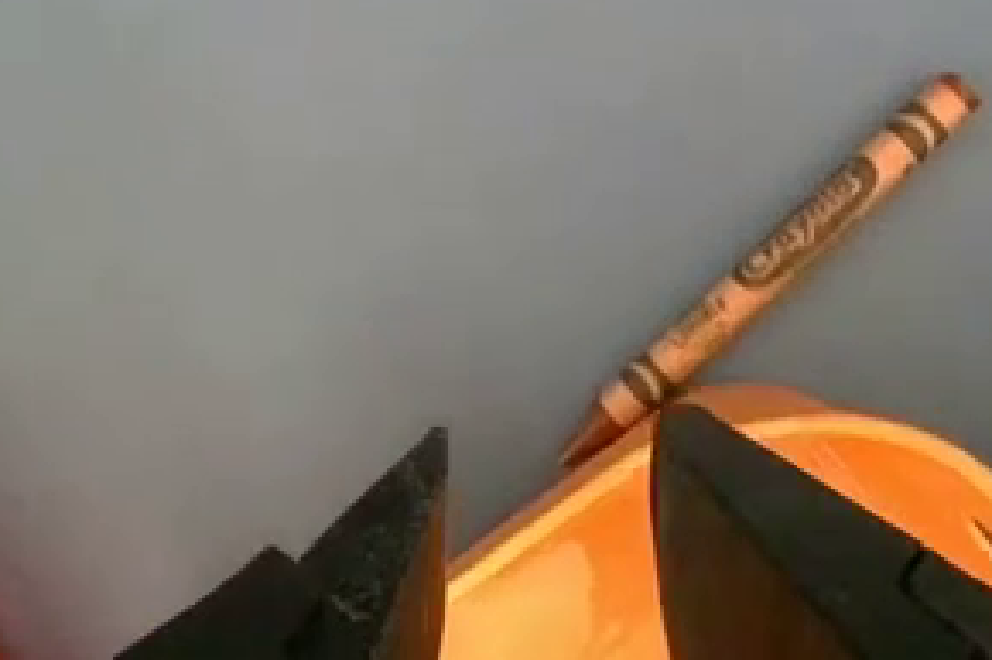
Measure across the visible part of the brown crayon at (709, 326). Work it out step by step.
Real size ~ 9.2 cm
Endpoints: (565, 462), (966, 85)
Size in pixels = sqrt((966 - 565)**2 + (462 - 85)**2) = 550 px
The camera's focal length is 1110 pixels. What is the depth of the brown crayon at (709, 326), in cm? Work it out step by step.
Distance = focal length * real size / size in pixels = 1110 * 9.2 / 550 = 18.6 cm
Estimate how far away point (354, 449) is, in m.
0.203
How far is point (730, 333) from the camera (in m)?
0.188
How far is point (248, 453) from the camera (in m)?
0.205
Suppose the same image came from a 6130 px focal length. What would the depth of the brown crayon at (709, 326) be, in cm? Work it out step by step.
Distance = focal length * real size / size in pixels = 6130 * 9.2 / 550 = 102.5 cm
